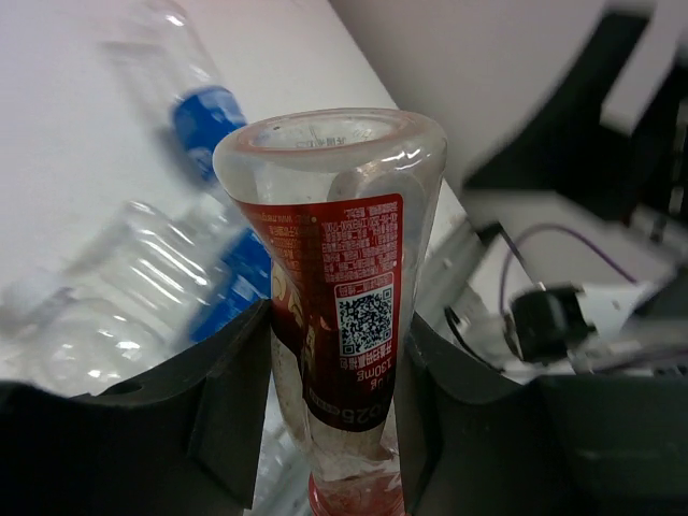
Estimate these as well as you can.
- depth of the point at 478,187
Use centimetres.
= 20.5
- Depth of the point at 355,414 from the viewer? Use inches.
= 4.0
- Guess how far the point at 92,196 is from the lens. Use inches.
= 13.0
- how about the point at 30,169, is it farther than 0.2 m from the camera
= Yes
